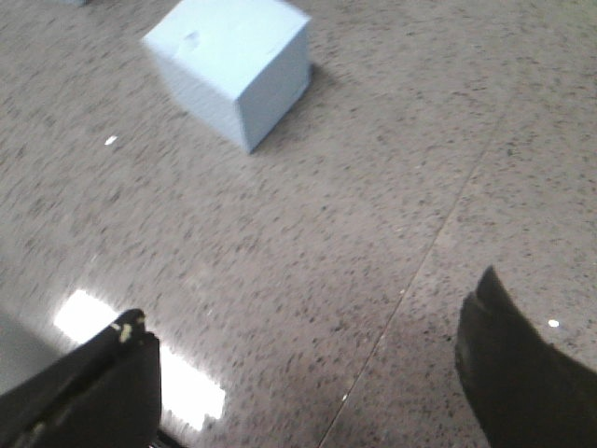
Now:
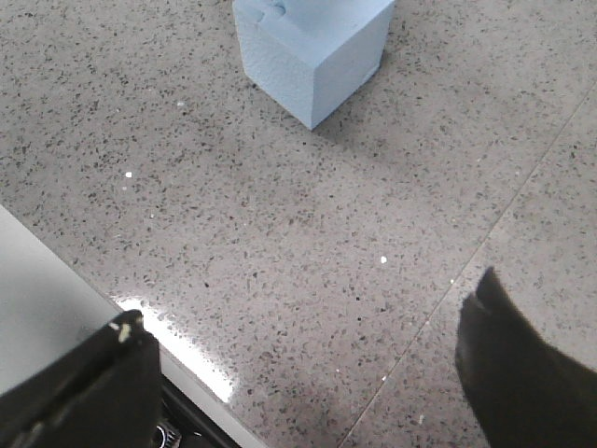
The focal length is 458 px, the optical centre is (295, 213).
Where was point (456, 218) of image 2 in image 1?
[402, 228]
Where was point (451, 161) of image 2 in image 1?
[391, 171]
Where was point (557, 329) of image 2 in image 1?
hidden
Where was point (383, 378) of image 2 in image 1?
[343, 399]
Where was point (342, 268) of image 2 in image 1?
[294, 290]
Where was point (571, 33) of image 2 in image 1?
[497, 28]
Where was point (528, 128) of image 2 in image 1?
[464, 129]
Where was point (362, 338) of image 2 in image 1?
[319, 361]
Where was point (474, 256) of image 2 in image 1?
[422, 264]
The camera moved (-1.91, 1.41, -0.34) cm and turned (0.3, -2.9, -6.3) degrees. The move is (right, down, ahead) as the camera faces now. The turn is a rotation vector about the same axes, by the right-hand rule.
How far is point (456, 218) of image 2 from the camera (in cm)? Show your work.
Same point in image 1: (402, 228)
Lens distortion: small
Without the rotation = (402, 228) rotated by (-0.3, 2.9, 6.3) degrees = (424, 244)
Disparity in x = 424 - 456 = -32 px
Pixels from centre = 424 - 295 = 129 px
Depth = (focal length · move right - pixels from centre · move ahead) / disparity = (458 · (-1.91) - 129 · (-0.34)) / (-32) = (-874.78 - (-43.86)) / (-32) = -830.92 / (-32) = 26.0 cm
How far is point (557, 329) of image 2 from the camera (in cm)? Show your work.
Same point in image 1: hidden, so can't triangulate
Estimated depth ≈ 23.9 cm
